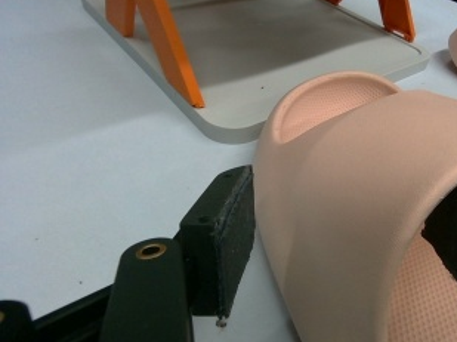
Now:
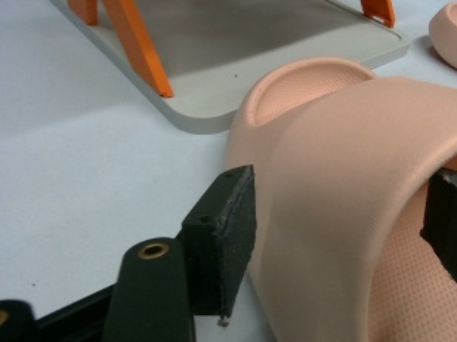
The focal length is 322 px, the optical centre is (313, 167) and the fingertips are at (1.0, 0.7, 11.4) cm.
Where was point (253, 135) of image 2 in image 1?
[279, 151]
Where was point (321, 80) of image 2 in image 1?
[346, 94]
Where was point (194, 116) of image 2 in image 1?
[224, 126]
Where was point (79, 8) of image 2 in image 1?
[116, 20]
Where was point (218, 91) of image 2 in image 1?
[246, 102]
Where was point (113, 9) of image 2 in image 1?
[150, 20]
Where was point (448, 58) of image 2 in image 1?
out of view
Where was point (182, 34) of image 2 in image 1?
[212, 46]
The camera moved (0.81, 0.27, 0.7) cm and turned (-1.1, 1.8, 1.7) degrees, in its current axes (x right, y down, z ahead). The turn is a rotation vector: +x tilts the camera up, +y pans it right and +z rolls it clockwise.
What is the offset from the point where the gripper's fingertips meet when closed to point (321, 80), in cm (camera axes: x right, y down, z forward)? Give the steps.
Match in image 1: (346, 94)
Lens distortion: small
Without the rotation = (346, 94) rotated by (1.1, -1.8, -1.7) degrees = (334, 87)
Parallax in x = 334 - 321 = 13 px
Pixels from centre = 334 - 313 = 21 px
Depth = (focal length × move right - pixels from centre × move ahead) / parallax = (322 × 0.81 - 21 × 0.7) / 13 = (260.82 - 14.7) / 13 = 246.12 / 13 = 18.9 cm
Right of the camera = (x - centre x) × depth / focal length = (321 - 313) × 18.9 / 322 = 0.5 cm
Down from the camera = (y - centre y) × depth / focal length = (80 - 167) × 18.9 / 322 = -5.1 cm
Offset = (right, down, depth) - fingertips = (0.5, -5.1, 18.9) - (1.0, 0.7, 11.4) = (-0.5, -5.8, 7.5) cm
Is that point where the fingertips would close? no
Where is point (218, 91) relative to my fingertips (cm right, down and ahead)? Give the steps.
Match in image 1: (246, 102)
Lens distortion: small
Without the rotation = (246, 102) rotated by (1.1, -1.8, -1.7) degrees = (233, 97)
Parallax in x = 233 - 218 = 15 px
Pixels from centre = 233 - 313 = -80 px
Depth = (focal length × move right - pixels from centre × move ahead) / parallax = (322 × 0.81 - (-80) × 0.7) / 15 = (260.82 - (-56)) / 15 = 316.82 / 15 = 21.1 cm
Right of the camera = (x - centre x) × depth / focal length = (218 - 313) × 21.1 / 322 = -6.2 cm
Down from the camera = (y - centre y) × depth / focal length = (91 - 167) × 21.1 / 322 = -5.0 cm
Offset = (right, down, depth) - fingertips = (-6.2, -5.0, 21.1) - (1.0, 0.7, 11.4) = (-7.2, -5.7, 9.7) cm
Is that point where the fingertips would close? no
